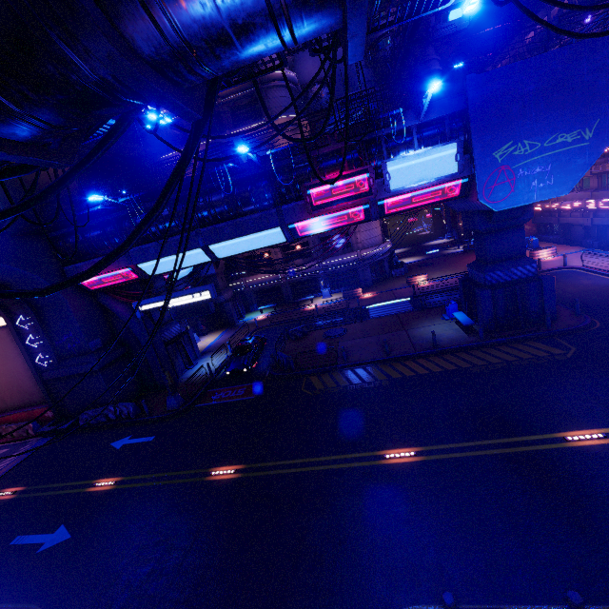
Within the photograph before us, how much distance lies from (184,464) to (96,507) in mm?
3713

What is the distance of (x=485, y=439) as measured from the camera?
11.5 m

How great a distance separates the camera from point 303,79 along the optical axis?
42156mm

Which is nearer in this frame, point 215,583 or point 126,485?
point 215,583

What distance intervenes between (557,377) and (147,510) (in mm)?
18502

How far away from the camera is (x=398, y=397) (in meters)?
15.3

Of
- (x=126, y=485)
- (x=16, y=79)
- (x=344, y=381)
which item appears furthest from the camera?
(x=344, y=381)

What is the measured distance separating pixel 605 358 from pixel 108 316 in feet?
97.4

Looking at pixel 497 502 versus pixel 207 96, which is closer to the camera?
pixel 207 96

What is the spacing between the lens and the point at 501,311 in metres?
18.7

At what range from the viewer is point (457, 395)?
14.3 meters

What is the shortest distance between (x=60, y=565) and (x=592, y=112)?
1099 inches

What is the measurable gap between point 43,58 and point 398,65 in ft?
119

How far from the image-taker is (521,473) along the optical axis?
9805 mm

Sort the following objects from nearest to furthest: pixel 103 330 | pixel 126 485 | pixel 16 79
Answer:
pixel 16 79 < pixel 126 485 < pixel 103 330

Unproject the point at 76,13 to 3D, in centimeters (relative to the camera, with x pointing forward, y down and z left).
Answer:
(164, -156, 123)

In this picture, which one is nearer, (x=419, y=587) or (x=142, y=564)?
(x=419, y=587)

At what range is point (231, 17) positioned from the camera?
6.45 feet

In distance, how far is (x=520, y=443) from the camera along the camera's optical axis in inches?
428

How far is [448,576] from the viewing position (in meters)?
7.70

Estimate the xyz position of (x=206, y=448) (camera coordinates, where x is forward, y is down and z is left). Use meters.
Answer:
(15.16, 7.18, 4.86)

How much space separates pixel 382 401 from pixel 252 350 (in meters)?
11.3

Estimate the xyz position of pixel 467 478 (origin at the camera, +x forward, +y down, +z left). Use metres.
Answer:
(10.12, 5.77, -5.43)
